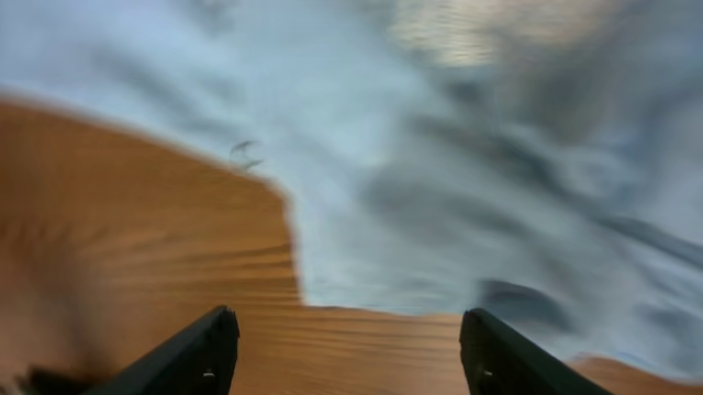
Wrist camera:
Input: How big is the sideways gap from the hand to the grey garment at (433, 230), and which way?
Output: For the grey garment at (433, 230): 1.7 inches to the right.
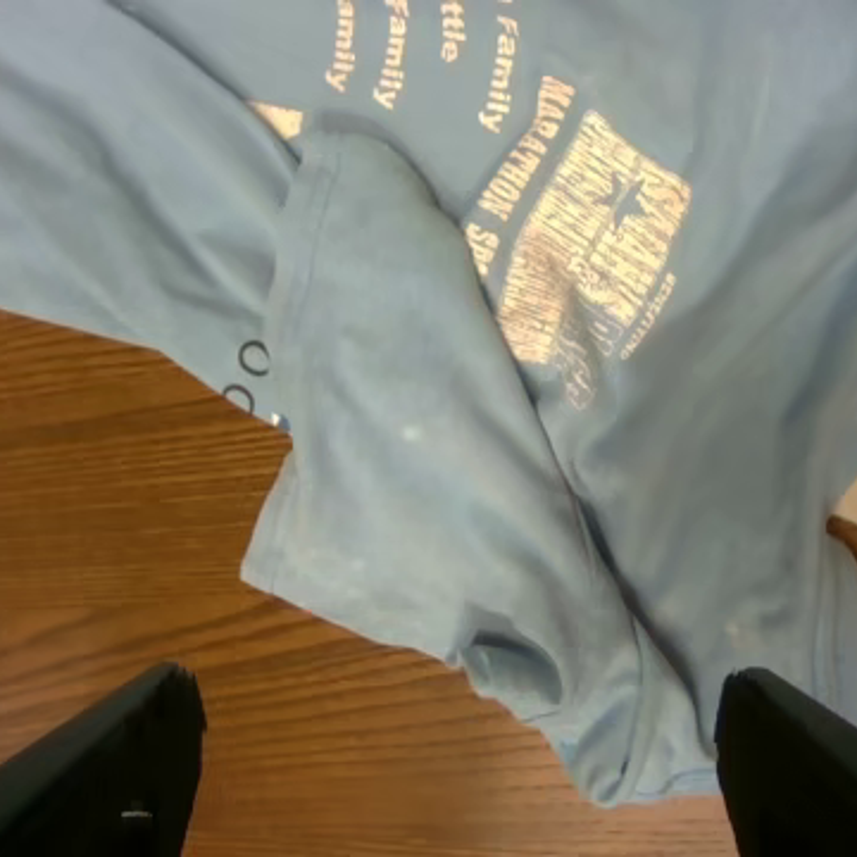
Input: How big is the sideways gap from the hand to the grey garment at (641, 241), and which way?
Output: For the grey garment at (641, 241): 2.4 inches to the right.
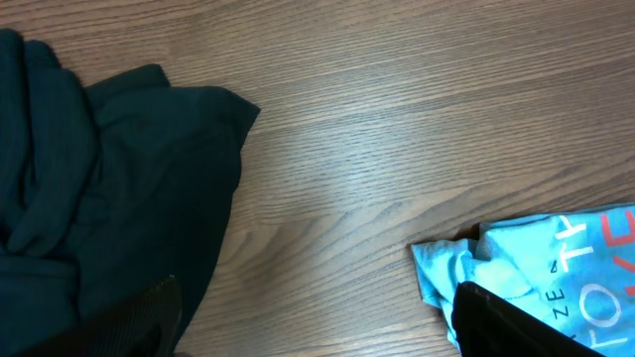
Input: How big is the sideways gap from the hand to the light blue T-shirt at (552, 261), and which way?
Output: For the light blue T-shirt at (552, 261): 8.7 inches to the right.
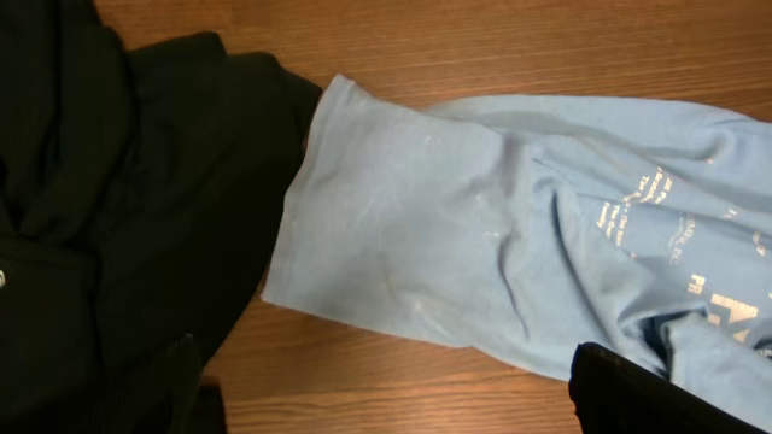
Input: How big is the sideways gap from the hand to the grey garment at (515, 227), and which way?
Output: For the grey garment at (515, 227): 4.1 inches to the right.
